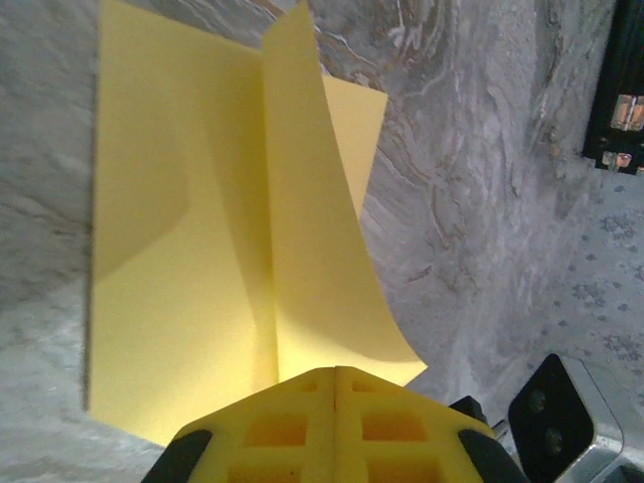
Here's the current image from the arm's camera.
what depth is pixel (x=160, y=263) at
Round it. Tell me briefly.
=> In this image, the depth of pixel (x=160, y=263) is roughly 4 inches.
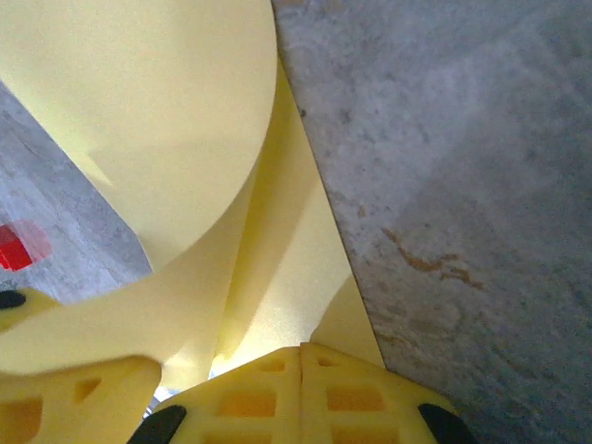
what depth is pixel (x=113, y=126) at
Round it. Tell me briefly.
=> In this image, the depth of pixel (x=113, y=126) is roughly 4 inches.
